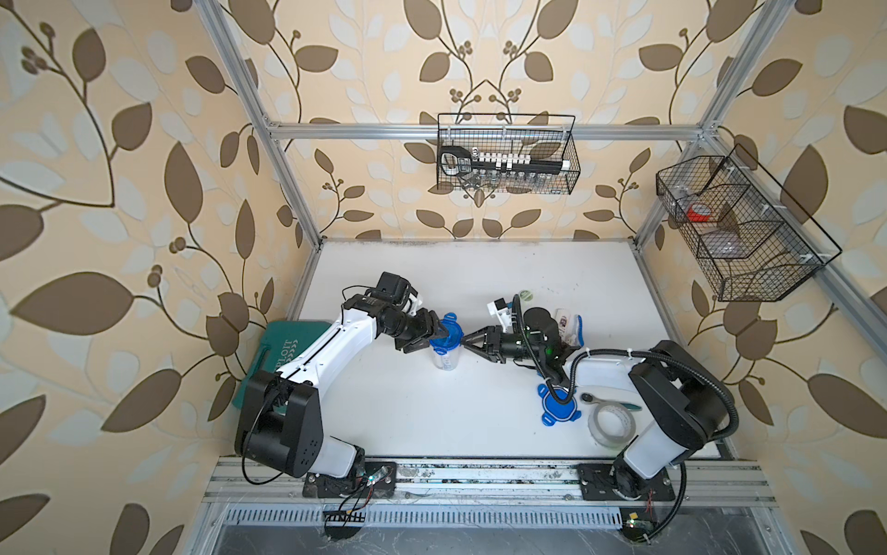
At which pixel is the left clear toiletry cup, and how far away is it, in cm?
(448, 361), 87.1 cm
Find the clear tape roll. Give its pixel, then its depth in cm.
(611, 425), 83.1 cm
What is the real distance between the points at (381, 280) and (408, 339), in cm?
14.9
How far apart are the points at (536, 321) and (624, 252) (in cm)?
68.4
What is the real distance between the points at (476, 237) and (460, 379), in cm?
54.9
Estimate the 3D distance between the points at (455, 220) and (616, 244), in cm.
58.1
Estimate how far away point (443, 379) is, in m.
0.912
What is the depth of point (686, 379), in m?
0.512
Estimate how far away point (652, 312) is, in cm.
104.7
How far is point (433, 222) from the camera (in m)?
1.203
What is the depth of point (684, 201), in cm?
87.4
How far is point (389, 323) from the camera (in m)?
0.652
